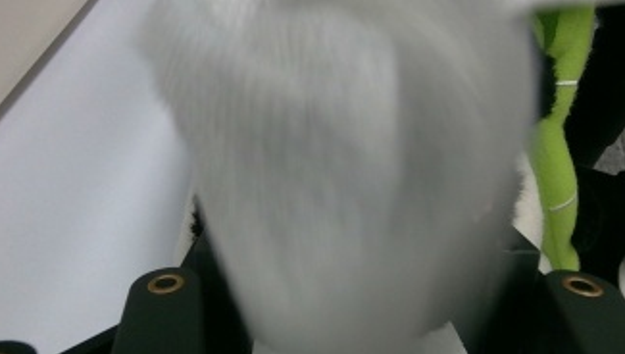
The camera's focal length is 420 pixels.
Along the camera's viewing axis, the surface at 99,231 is 22.4 cm out.
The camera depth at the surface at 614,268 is 30.9 cm.
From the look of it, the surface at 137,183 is 23.8 cm from the camera.
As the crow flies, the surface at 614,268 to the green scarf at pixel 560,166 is 22.2 cm.
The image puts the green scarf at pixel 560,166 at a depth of 14.8 cm.
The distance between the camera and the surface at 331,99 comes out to 7.0 cm.
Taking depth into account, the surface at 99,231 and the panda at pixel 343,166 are 19.8 cm apart.
